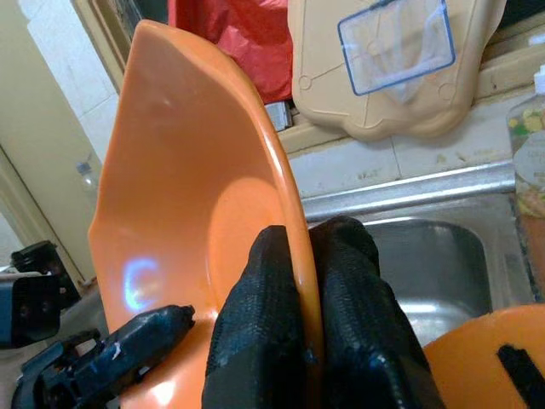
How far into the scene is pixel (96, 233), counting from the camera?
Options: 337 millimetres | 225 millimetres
225 millimetres
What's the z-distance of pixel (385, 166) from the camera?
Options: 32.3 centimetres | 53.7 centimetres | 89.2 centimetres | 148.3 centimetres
53.7 centimetres
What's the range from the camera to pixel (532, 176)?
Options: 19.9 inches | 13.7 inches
13.7 inches
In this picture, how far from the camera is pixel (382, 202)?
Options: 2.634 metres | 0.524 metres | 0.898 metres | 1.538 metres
0.524 metres
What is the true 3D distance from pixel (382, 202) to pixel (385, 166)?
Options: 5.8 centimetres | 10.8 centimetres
5.8 centimetres
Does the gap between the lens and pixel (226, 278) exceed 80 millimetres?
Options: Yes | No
Yes
